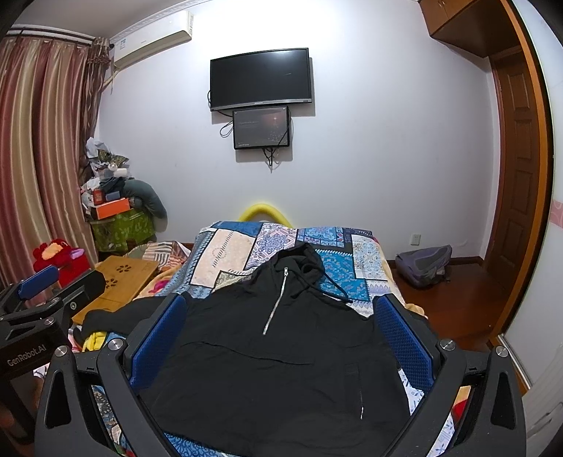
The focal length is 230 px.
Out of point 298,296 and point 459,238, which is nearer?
point 298,296

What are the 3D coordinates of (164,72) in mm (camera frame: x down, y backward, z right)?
(-1324, -1382, -977)

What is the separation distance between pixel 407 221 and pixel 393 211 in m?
0.161

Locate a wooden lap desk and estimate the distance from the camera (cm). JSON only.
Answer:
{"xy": [117, 283], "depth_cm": 75.1}

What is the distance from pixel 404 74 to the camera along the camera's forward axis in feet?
4.014

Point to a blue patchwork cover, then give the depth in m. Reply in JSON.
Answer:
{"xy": [227, 251], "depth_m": 0.831}

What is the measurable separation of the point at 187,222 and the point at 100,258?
886 millimetres

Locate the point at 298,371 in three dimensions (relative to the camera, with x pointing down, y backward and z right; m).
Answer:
(0.258, -0.348, 0.031)

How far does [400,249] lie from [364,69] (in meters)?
1.449

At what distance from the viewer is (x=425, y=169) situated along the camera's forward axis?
1445 mm

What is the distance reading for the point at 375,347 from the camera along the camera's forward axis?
0.378m

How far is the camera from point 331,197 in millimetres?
1614

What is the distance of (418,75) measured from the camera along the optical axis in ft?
3.947

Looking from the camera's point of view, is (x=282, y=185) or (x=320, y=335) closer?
(x=320, y=335)

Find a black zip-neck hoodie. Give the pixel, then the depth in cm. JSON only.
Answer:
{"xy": [271, 361], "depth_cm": 37.6}

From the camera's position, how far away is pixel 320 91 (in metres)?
1.363

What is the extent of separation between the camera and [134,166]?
5.469 ft

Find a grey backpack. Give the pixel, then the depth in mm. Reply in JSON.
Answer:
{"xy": [424, 266], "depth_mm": 1373}

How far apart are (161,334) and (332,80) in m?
1.710

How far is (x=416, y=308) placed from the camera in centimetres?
50.0

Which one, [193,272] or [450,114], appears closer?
[193,272]
